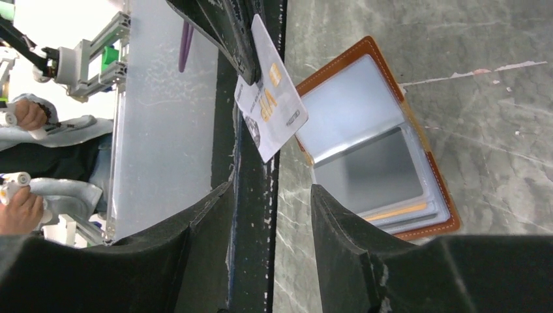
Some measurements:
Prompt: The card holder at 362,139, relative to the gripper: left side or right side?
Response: right

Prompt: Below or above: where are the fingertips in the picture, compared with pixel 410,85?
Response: below

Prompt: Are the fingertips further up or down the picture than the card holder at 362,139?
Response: down

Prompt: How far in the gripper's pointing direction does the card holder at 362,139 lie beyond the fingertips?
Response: 7.8 cm

